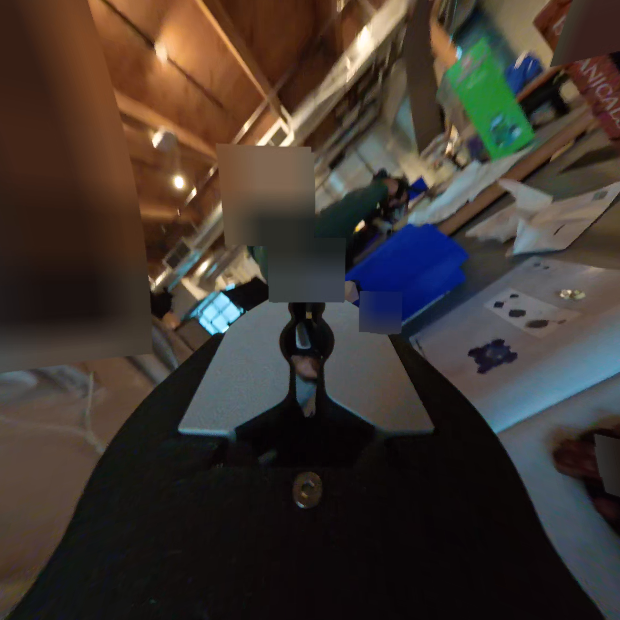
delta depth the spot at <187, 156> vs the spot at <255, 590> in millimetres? About 3861 millimeters.
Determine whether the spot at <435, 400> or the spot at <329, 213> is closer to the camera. The spot at <435, 400> is nearer.
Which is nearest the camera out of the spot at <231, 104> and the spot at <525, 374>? The spot at <525, 374> is in front.
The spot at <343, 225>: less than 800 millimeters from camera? Yes.
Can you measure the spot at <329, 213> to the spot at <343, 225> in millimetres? About 26 millimeters, straight-line.
